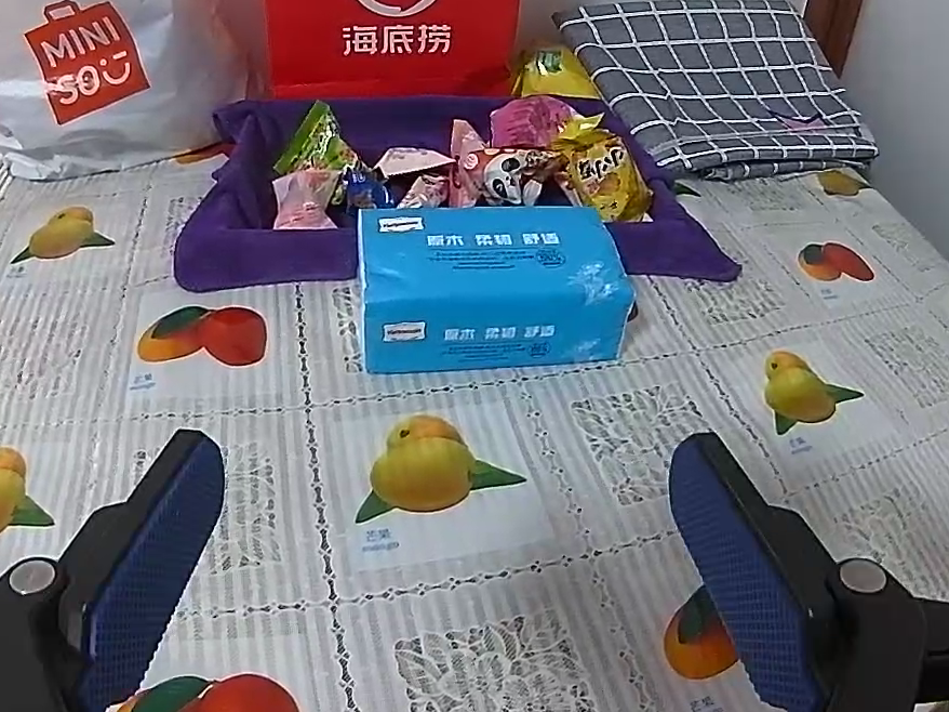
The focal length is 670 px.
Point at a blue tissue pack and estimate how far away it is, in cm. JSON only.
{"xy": [460, 289], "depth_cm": 35.8}
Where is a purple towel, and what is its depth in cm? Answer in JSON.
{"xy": [227, 246], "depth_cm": 41.8}
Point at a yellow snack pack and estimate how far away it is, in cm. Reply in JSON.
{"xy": [605, 178], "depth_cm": 46.0}
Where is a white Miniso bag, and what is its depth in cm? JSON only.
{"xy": [70, 7], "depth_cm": 43.3}
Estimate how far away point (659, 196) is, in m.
0.496
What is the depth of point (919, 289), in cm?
47.1
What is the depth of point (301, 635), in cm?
25.5
